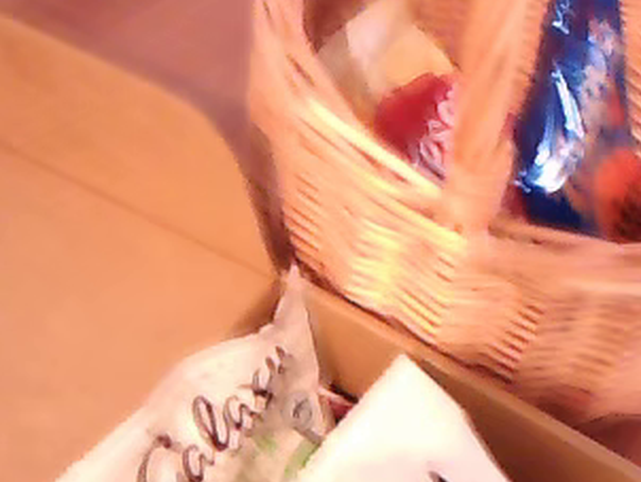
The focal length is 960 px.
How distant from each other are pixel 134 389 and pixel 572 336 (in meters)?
0.143

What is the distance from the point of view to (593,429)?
1.244 feet

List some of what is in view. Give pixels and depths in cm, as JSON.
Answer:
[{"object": "red bag", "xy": [417, 119], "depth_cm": 37.7}]

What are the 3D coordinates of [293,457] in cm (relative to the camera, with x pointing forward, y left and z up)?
(32.9, 0.9, -7.5)

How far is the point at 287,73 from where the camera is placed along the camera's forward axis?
323 millimetres

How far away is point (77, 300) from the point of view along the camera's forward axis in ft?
1.097

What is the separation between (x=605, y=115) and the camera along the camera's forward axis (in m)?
0.334

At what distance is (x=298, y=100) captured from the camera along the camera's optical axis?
12.43 inches

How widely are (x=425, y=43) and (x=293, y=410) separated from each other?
0.178 meters

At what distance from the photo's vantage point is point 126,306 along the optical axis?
0.333 m

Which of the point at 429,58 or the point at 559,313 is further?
the point at 429,58

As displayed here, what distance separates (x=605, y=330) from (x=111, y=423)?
0.161 m

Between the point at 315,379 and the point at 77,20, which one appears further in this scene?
the point at 77,20

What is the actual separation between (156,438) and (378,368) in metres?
0.082

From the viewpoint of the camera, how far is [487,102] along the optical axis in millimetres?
257

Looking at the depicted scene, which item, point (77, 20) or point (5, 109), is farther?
point (77, 20)

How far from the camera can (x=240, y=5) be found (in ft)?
1.736

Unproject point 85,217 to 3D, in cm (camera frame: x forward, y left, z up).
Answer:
(35.6, 8.2, 0.8)
